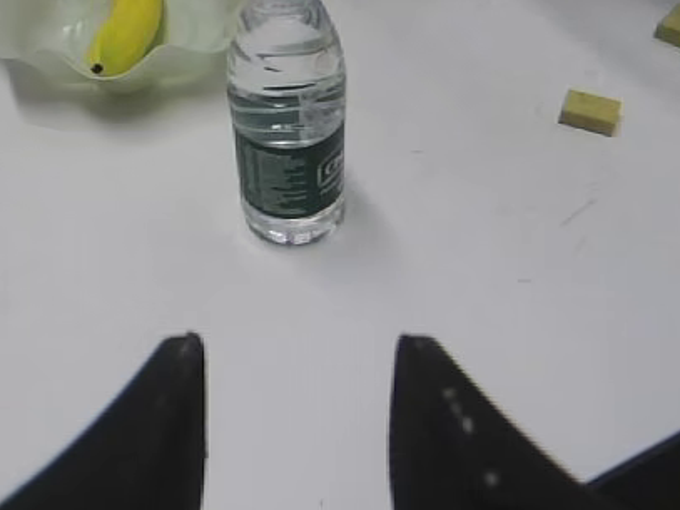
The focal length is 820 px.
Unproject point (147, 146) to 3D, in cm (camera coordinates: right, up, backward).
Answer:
(-12.0, 6.7, -50.1)

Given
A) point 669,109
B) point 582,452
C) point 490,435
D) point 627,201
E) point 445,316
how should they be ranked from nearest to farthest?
point 490,435
point 582,452
point 445,316
point 627,201
point 669,109

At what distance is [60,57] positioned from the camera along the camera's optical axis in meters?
0.48

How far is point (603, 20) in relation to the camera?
58.0 cm

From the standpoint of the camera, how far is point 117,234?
45.7 cm

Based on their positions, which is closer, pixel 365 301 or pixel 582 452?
pixel 582 452

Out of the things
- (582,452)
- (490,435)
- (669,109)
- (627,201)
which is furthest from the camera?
(669,109)

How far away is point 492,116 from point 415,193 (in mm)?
84

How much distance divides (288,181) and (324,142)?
0.092 feet

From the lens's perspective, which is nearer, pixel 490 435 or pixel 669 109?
pixel 490 435

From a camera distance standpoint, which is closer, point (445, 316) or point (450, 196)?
point (445, 316)

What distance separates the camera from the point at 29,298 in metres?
0.43

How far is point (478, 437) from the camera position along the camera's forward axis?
92 millimetres

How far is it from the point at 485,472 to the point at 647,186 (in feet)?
1.42

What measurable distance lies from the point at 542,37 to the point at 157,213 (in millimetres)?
292

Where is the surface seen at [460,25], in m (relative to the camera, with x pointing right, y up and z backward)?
(0.085, 0.162, -0.576)

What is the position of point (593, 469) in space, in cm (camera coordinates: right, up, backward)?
(11.0, -9.2, -38.1)

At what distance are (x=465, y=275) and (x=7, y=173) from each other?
27.8cm

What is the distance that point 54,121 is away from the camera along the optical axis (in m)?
0.52

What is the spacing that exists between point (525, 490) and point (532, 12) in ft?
1.81

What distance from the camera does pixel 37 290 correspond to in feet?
1.42

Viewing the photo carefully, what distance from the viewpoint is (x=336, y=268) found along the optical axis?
1.458 ft

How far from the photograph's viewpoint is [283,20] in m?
0.35
